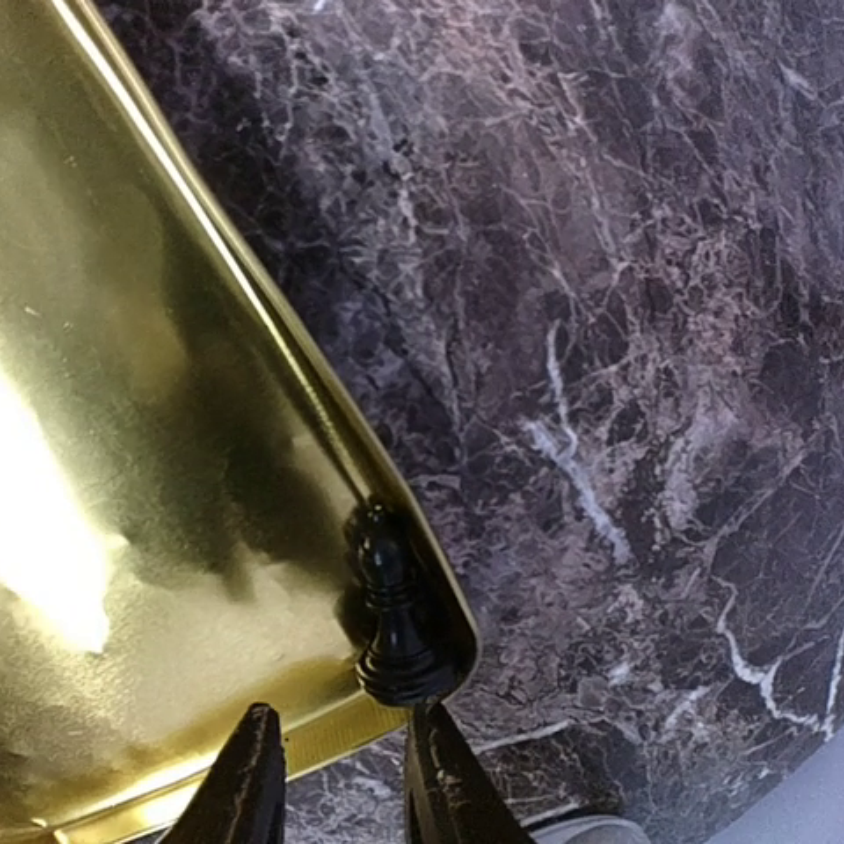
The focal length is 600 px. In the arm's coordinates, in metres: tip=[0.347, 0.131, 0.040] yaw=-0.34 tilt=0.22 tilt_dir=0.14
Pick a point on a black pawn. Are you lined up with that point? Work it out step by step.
Black pawn: at (403, 669)
Where the gripper would land: (321, 640)
Offset right in the image: about 0.013 m
Offset up in the image: about 0.002 m
Image right, in the arm's axes = (cos(yaw), sin(yaw)) = (cos(-0.34), sin(-0.34)) = (0.943, -0.333)
Image up, in the arm's axes = (-sin(yaw), cos(yaw)) = (0.333, 0.943)
Move = offset right * image right + offset up * image up = 0.013 * (0.943, -0.333) + 0.002 * (0.333, 0.943) = (0.013, -0.002) m
Target = tip + move = (0.347, 0.131) + (0.013, -0.002) = (0.360, 0.129) m
Length of the move = sqrt(0.013^2 + (-0.002)^2) = 0.013 m
Lined up (within 0.02 m)? 0.013 < 0.02, so yes
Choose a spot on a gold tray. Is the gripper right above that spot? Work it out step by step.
Gold tray: at (87, 465)
Where the gripper would land: (321, 640)
Offset right in the image: about -0.039 m
Offset up in the image: about 0.041 m
Image right, in the arm's axes = (cos(yaw), sin(yaw)) = (cos(-0.34), sin(-0.34)) = (0.943, -0.333)
Image up, in the arm's axes = (-sin(yaw), cos(yaw)) = (0.333, 0.943)
Move = offset right * image right + offset up * image up = -0.039 * (0.943, -0.333) + 0.041 * (0.333, 0.943) = (-0.023, 0.052) m
Target = tip + move = (0.347, 0.131) + (-0.023, 0.052) = (0.324, 0.183) m
Length of the move = sqrt((-0.023)^2 + 0.052^2) = 0.057 m
Lined up (within 0.02 m)? 0.057 >= 0.02, so no
